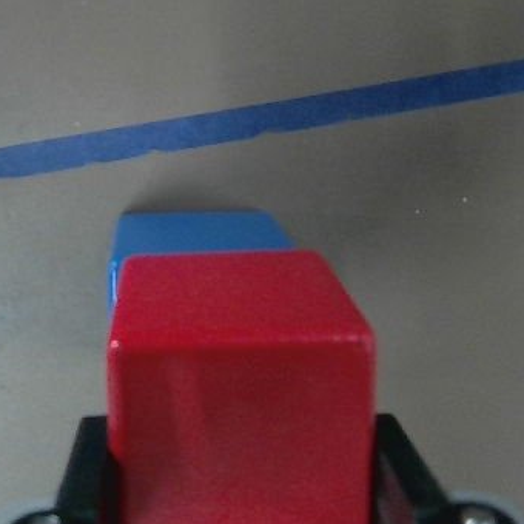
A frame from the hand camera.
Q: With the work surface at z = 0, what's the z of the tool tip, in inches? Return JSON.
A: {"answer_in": 2.9}
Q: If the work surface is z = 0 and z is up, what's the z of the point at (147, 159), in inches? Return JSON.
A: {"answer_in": 0.0}
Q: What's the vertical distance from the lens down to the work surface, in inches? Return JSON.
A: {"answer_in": 8.5}
